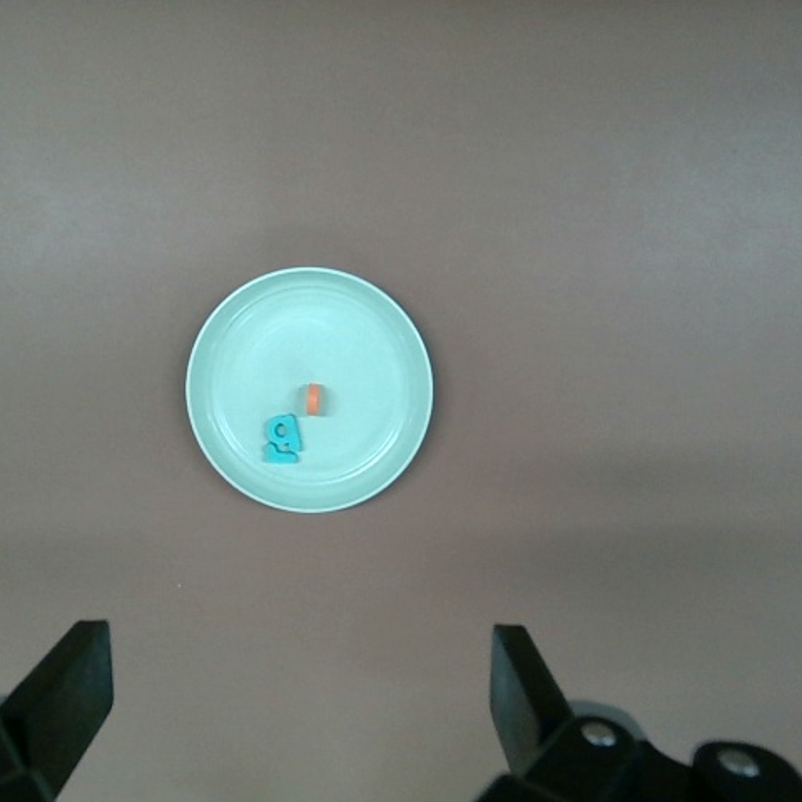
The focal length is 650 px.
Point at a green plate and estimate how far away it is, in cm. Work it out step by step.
Pixel: (303, 326)
Opposite edges: (186, 390), (431, 390)
Size in the image = 431 - 186 = 245 px
Actual size ~ 19.8 cm
Depth = focal length * actual size / size in the image = 650 * 19.8 / 245 = 52.5 cm
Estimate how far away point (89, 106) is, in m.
0.516
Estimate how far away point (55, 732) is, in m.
0.122
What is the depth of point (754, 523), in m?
0.555
